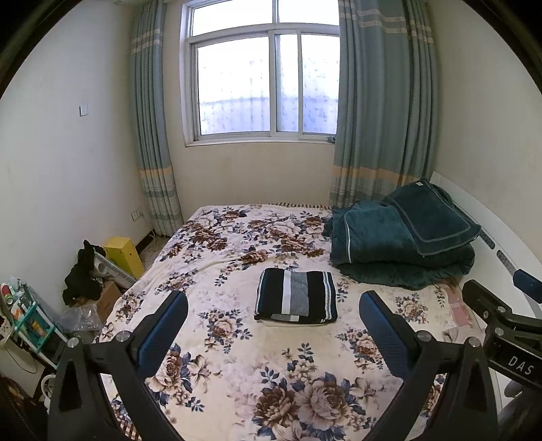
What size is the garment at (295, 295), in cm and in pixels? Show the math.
Real size ≈ 29.6 cm
Opposite edges: (257, 293), (335, 299)
Apparent size = √((335 − 257)² + (299 − 293)²) = 78 px
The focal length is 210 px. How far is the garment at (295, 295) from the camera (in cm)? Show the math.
Depth = focal length × real size / apparent size = 210 × 29.6 / 78 = 79.7 cm
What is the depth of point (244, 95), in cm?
159.6
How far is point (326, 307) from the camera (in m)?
0.720
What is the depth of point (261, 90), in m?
1.553
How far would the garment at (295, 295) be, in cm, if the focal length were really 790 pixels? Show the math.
Depth = focal length × real size / apparent size = 790 × 29.6 / 78 = 299.8 cm
